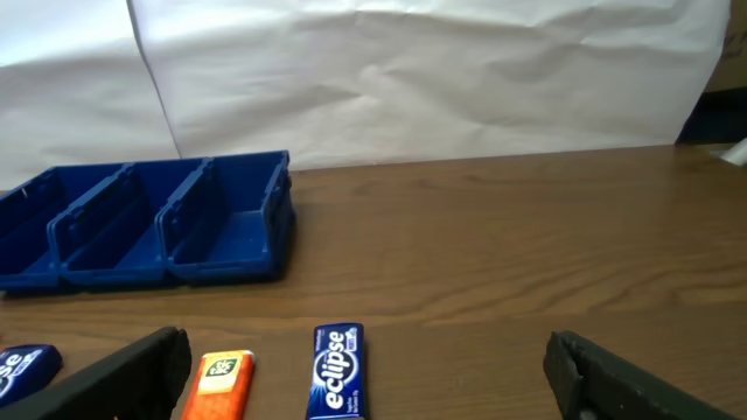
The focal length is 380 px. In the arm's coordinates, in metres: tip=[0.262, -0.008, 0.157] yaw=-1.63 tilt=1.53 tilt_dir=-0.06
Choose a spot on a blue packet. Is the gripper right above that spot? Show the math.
Blue packet: at (32, 361)
Spot straight below the gripper: below the image
Gap right in the image ~ -0.266 m
Gap up in the image ~ 0.114 m
Image right, in the arm's axes = (cos(yaw), sin(yaw)) = (cos(-1.63), sin(-1.63)) = (-0.059, -0.998)
Image up, in the arm's axes = (-sin(yaw), cos(yaw)) = (0.998, -0.059)
Move = gap right * image right + gap up * image up = -0.266 * (-0.059, -0.998) + 0.114 * (0.998, -0.059) = (0.129, 0.259) m
Target = tip + move = (0.262, -0.008) + (0.129, 0.259) = (0.391, 0.251) m
Length of the move = sqrt(0.129**2 + 0.259**2) = 0.289 m
Lined up (within 0.02 m)? 0.289 >= 0.02, so no
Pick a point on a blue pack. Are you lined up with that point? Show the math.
Blue pack: at (339, 391)
Spot straight below the gripper: below the image
Gap right in the image ~ -0.033 m
Gap up in the image ~ 0.085 m
Image right, in the arm's axes = (cos(yaw), sin(yaw)) = (cos(-1.63), sin(-1.63)) = (-0.059, -0.998)
Image up, in the arm's axes = (-sin(yaw), cos(yaw)) = (0.998, -0.059)
Move = gap right * image right + gap up * image up = -0.033 * (-0.059, -0.998) + 0.085 * (0.998, -0.059) = (0.087, 0.028) m
Target = tip + move = (0.262, -0.008) + (0.087, 0.028) = (0.349, 0.020) m
Length of the move = sqrt(0.087**2 + 0.028**2) = 0.091 m
Lined up (within 0.02 m)? 0.091 >= 0.02, so no
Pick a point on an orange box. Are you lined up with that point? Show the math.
Orange box: at (216, 403)
Spot straight below the gripper: below the image
Gap right in the image ~ -0.116 m
Gap up in the image ~ 0.082 m
Image right, in the arm's axes = (cos(yaw), sin(yaw)) = (cos(-1.63), sin(-1.63)) = (-0.059, -0.998)
Image up, in the arm's axes = (-sin(yaw), cos(yaw)) = (0.998, -0.059)
Move = gap right * image right + gap up * image up = -0.116 * (-0.059, -0.998) + 0.082 * (0.998, -0.059) = (0.089, 0.111) m
Target = tip + move = (0.262, -0.008) + (0.089, 0.111) = (0.351, 0.103) m
Length of the move = sqrt(0.089**2 + 0.111**2) = 0.142 m
Lined up (within 0.02 m)? 0.142 >= 0.02, so no
